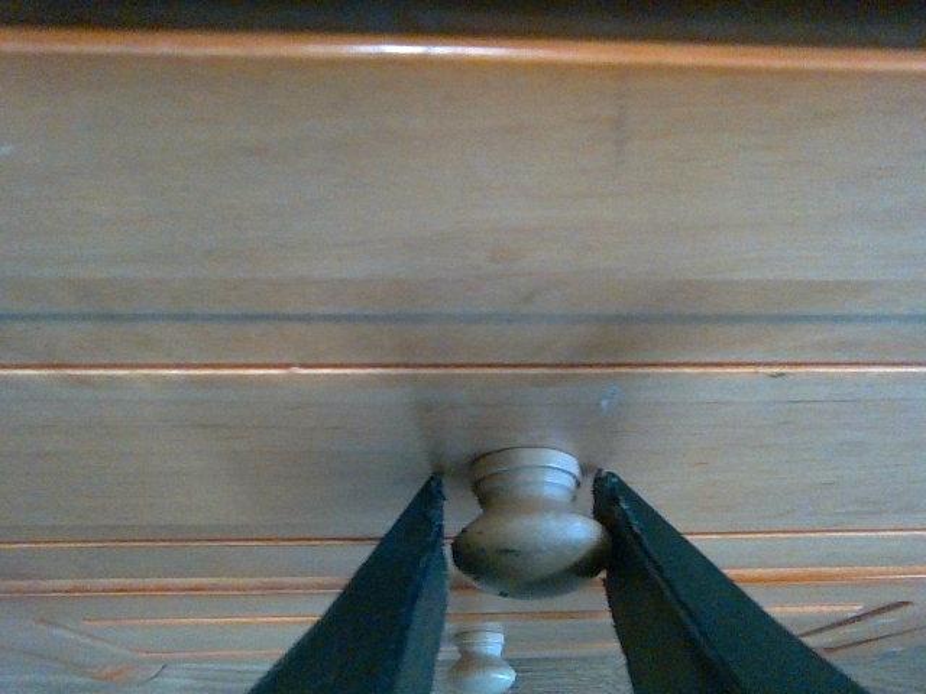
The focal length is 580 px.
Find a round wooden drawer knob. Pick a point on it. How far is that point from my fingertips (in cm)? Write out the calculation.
Where the fingertips would meet: at (509, 483), depth ≈ 10.0 cm
Round wooden drawer knob: at (531, 537), depth ≈ 8.1 cm
Ahead = object depth − fingertip depth = 8.1 − 10.0 = -1.9 cm
Right of the fingertips ≈ 0.2 cm
Down from the fingertips ≈ 0.3 cm
Straight-line distance = √(ahead² + right² + down²) = √((-1.9)² + 0.2² + 0.3²) = 1.9 cm
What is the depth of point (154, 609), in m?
0.17
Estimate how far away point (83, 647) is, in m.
0.22
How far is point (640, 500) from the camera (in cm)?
8.1
